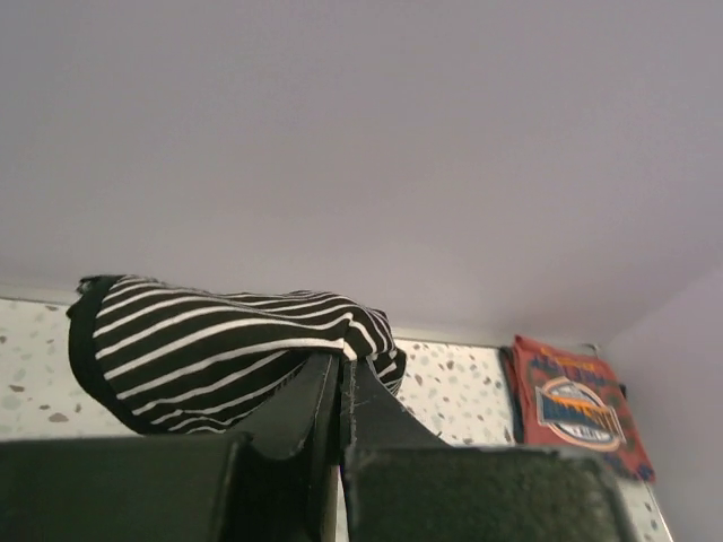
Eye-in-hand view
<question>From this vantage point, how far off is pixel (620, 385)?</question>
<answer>Around 34.9 inches</answer>
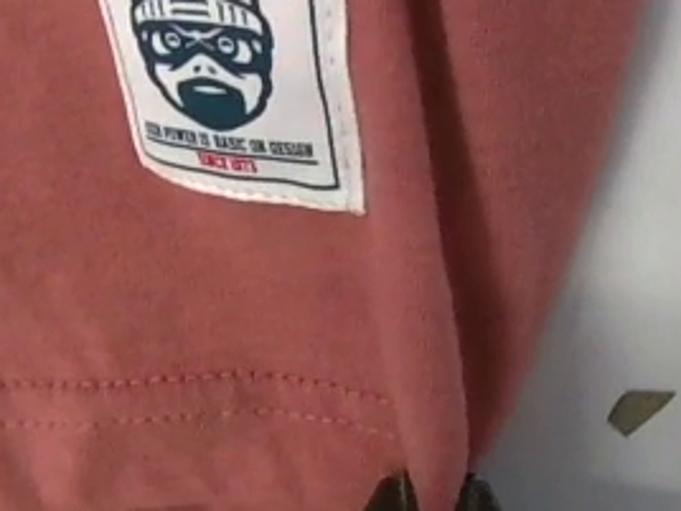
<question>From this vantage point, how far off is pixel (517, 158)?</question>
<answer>Around 4.7 inches</answer>
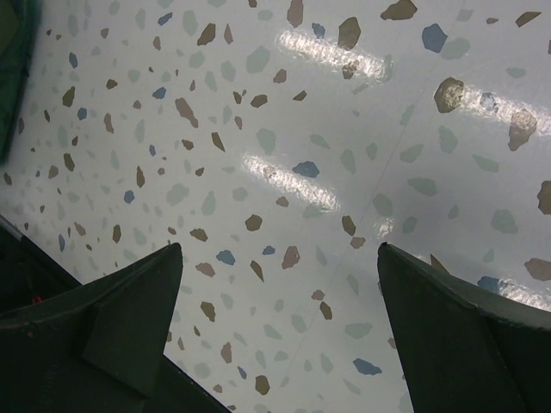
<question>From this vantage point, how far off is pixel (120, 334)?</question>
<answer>Around 3.6 inches</answer>
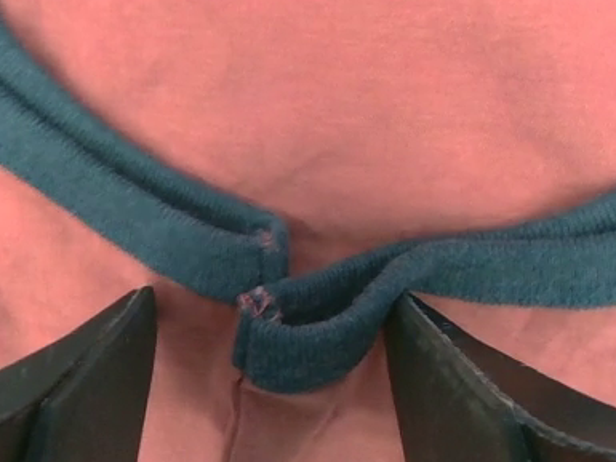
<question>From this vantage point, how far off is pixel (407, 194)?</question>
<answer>Around 5.2 inches</answer>
